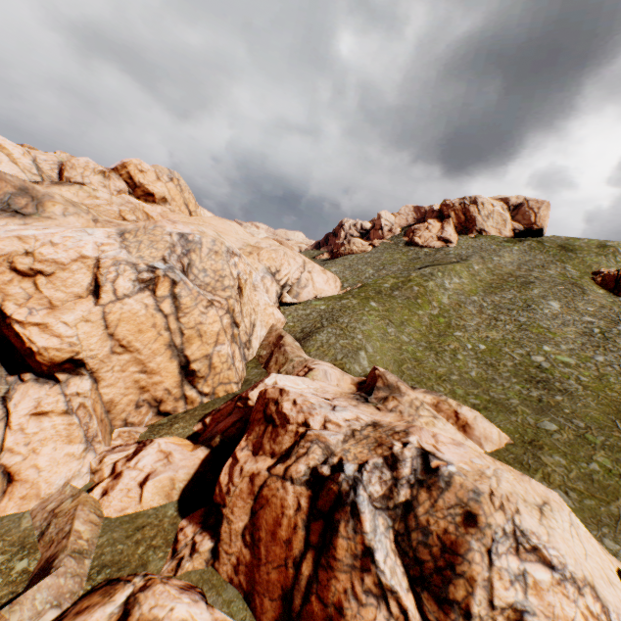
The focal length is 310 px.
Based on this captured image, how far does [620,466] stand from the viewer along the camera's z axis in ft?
66.3

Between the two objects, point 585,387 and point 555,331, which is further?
point 555,331

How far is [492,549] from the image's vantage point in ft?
35.0

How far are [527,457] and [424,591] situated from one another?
15.6 metres

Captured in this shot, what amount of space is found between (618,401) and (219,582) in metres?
34.2

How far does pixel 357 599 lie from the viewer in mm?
10637

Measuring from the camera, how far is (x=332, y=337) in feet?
118

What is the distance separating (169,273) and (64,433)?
475 inches

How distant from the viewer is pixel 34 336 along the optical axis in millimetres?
18821

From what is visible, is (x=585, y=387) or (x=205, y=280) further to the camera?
(x=585, y=387)

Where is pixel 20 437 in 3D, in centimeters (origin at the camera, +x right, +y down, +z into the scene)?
(-1679, 734, 1810)

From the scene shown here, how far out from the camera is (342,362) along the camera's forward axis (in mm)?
32031

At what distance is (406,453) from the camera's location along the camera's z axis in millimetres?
13601

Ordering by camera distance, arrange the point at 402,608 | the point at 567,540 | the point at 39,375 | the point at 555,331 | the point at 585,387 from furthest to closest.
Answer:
the point at 555,331 > the point at 585,387 > the point at 39,375 > the point at 567,540 > the point at 402,608

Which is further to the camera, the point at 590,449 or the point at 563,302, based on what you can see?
the point at 563,302

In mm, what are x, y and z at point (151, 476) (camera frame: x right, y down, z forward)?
(-9275, 9674, 18242)

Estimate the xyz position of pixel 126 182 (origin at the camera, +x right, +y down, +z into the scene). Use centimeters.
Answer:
(-2534, -1761, 4321)

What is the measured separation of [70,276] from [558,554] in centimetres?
2827

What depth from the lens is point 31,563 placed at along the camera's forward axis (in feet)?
45.9

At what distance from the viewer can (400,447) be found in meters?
13.8

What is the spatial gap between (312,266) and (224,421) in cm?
3308

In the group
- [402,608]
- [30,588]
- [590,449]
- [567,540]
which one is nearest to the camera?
[402,608]

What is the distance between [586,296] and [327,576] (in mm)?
60385
